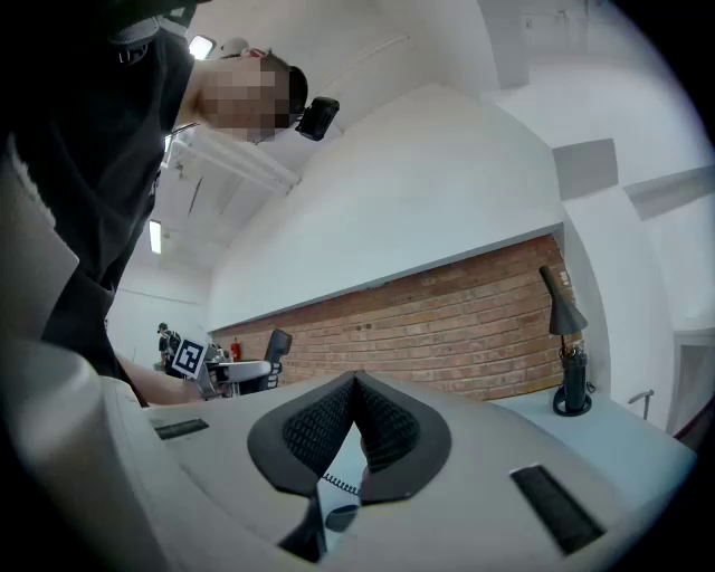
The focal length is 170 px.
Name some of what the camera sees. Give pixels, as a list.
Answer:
- cord (341, 483)

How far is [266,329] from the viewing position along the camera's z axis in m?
1.662

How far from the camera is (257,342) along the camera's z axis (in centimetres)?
174.2

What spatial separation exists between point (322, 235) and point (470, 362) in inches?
46.82

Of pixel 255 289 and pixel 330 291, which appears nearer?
pixel 330 291

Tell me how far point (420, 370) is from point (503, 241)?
702mm

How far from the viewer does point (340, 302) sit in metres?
1.153

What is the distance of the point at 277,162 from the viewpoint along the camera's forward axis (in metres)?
1.503

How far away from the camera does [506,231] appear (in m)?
0.547

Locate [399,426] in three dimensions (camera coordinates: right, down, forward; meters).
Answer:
(0.020, 0.067, 0.065)

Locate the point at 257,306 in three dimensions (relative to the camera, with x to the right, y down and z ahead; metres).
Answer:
(-1.029, 0.235, 1.571)

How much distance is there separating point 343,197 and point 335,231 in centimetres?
28.6

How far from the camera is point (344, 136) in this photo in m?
1.382

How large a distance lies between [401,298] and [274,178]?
5.936 feet

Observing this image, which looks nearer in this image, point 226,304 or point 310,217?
point 310,217

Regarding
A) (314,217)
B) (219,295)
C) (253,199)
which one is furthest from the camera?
(219,295)

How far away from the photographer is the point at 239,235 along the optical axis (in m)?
2.453

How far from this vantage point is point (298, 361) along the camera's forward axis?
1289mm
